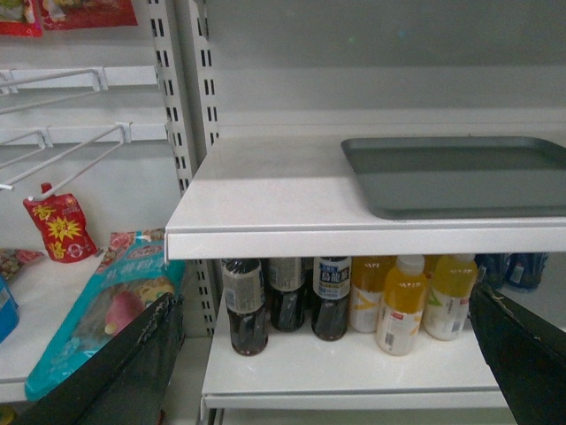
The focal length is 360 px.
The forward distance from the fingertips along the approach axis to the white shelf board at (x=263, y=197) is 34.6cm.
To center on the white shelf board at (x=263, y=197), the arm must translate left.
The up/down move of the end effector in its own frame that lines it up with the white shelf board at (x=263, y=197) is 14.4cm down.
